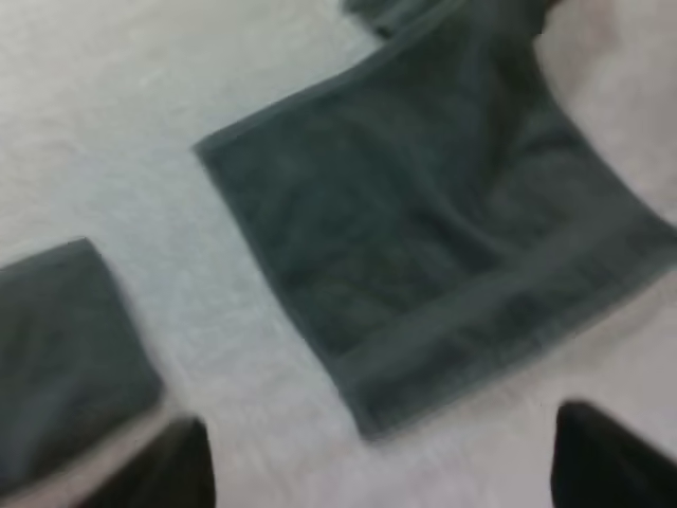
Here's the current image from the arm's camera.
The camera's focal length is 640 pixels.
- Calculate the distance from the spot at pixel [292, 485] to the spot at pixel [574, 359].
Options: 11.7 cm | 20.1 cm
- 20.1 cm
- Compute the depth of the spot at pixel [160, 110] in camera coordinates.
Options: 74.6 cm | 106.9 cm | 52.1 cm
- 52.1 cm
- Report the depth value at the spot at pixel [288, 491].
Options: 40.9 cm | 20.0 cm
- 40.9 cm
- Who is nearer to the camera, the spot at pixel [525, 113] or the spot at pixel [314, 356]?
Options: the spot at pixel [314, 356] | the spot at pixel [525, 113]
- the spot at pixel [314, 356]
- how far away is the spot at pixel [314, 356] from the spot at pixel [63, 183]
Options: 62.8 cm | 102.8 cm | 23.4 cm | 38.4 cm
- 23.4 cm
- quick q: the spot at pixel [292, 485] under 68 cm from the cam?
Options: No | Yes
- Yes
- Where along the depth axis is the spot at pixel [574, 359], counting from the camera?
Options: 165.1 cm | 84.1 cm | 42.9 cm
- 42.9 cm
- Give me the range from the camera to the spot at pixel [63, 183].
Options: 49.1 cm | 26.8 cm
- 49.1 cm
